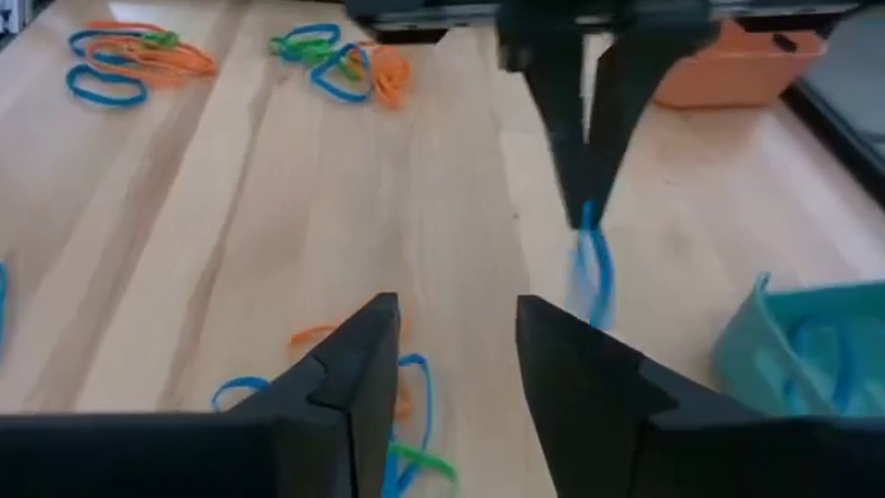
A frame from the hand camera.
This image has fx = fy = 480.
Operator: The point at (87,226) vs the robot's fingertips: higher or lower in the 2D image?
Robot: The point at (87,226) is higher in the 2D image.
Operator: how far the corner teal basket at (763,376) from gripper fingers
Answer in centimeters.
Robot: I'd put it at 20.5 cm.
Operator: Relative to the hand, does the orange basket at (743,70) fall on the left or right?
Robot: My answer: right.
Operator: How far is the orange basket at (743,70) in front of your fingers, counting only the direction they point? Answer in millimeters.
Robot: Roughly 343 mm.
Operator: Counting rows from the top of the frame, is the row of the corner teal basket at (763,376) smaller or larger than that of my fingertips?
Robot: The row number is larger for the corner teal basket at (763,376).
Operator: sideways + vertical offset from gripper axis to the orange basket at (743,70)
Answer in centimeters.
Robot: Go 27.6 cm right and 4.1 cm up.
